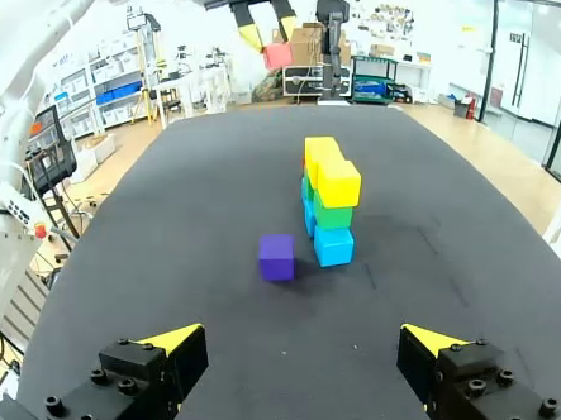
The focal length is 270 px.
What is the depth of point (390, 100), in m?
3.827
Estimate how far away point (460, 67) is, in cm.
377.5
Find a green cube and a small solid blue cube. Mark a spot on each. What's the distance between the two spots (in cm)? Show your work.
Green cube: at (327, 218), depth ≈ 24.0 cm
Small solid blue cube: at (333, 243), depth ≈ 24.1 cm
Difference in the image plane ≈ 2.3 cm
Depth difference = 24.1 - 24.0 = 0.1 cm
Distance = √(difference in the image plane² + depth difference²) = √(2.3² + 0.1²) = 2.3 cm
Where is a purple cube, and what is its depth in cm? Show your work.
Location: (276, 247)
Edge pixels: (276, 234), (276, 280)
Size in the image = 280 - 234 = 46 px
Real size ≈ 4.1 cm
Distance = focal length · real size / size in the image = 270 · 4.1 / 46 = 24.1 cm
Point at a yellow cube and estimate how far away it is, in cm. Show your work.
Location: (338, 177)
Edge pixels: (318, 183), (360, 183)
Size in the image = 360 - 318 = 42 px
Real size ≈ 3.5 cm
Distance = focal length · real size / size in the image = 270 · 3.5 / 42 = 22.5 cm
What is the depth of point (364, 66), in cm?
367.2
